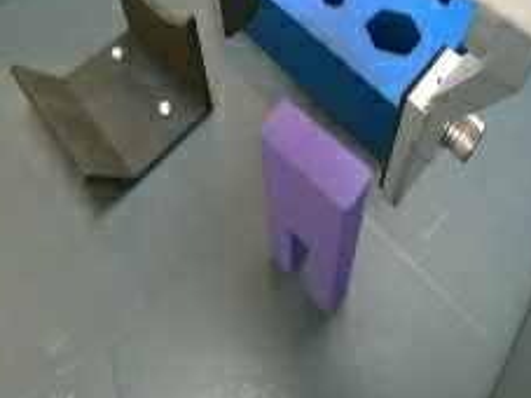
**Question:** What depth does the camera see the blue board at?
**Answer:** 0.292 m

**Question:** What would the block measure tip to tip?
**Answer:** 0.102 m

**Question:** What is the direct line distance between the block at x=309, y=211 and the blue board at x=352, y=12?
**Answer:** 0.162 m

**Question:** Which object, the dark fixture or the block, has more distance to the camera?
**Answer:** The dark fixture

